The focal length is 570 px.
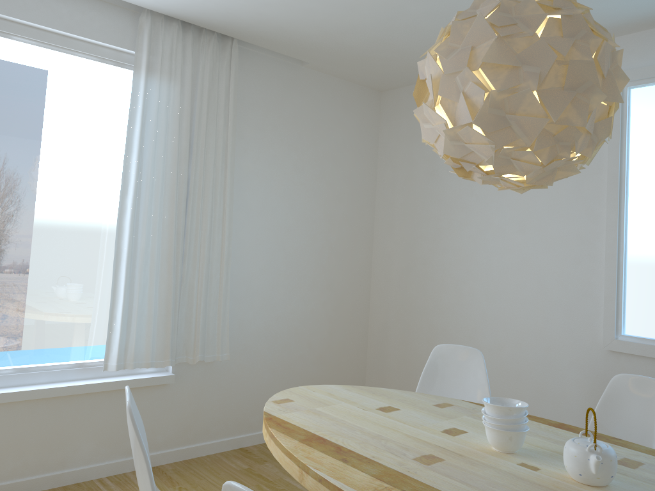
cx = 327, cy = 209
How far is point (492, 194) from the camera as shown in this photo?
3846mm

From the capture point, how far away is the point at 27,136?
3061 millimetres

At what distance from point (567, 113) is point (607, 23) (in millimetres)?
1959

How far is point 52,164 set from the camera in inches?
124

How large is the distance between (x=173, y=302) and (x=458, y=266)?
196 cm

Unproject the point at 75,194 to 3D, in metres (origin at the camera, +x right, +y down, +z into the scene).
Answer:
(-1.43, -0.09, 3.22)

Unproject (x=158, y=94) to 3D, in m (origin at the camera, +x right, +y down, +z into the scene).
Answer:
(-1.01, -0.68, 3.37)

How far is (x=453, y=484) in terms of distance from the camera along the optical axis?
159 centimetres

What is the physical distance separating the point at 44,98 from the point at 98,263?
0.97 m

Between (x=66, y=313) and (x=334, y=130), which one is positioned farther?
(x=334, y=130)

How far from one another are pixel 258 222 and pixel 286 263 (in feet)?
1.25

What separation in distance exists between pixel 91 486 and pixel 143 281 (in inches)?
44.4

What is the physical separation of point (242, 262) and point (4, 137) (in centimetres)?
159

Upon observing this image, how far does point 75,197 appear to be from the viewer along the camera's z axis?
127 inches

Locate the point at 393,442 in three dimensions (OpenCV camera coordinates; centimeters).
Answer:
(22, 79, 192)

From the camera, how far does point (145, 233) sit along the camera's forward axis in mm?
3285

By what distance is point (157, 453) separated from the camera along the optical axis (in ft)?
11.2

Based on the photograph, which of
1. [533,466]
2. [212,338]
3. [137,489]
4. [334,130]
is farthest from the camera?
[334,130]

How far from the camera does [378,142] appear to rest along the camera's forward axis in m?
4.71

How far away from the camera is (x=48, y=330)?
312 centimetres

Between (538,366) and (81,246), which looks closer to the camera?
(81,246)

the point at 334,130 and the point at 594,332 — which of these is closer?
the point at 594,332

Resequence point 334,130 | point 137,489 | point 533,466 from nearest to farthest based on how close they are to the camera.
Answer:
point 533,466
point 137,489
point 334,130
